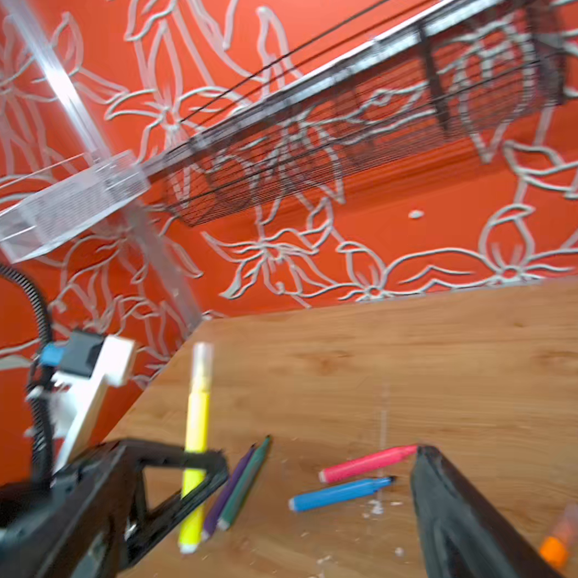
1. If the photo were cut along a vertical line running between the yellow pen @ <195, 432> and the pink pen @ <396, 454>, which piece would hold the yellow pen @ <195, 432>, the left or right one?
left
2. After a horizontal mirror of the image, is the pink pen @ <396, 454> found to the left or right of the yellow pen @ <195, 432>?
left
